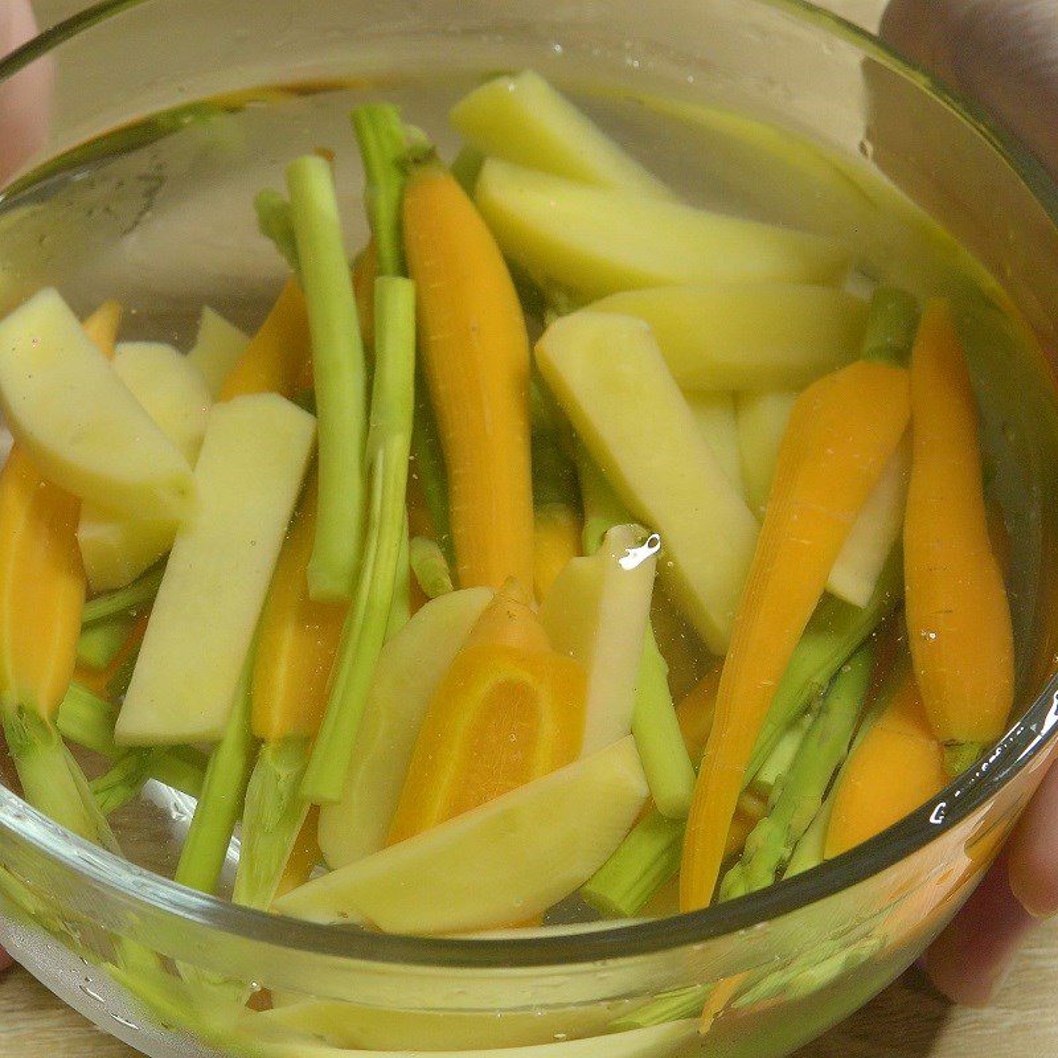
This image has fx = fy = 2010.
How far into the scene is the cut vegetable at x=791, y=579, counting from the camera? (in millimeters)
318 mm

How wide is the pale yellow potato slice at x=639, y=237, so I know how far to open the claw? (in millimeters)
16 mm

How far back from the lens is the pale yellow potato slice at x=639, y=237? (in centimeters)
36 cm

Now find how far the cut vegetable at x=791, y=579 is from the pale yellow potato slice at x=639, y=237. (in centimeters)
8 cm

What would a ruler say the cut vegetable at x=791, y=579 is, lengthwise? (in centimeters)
9 cm

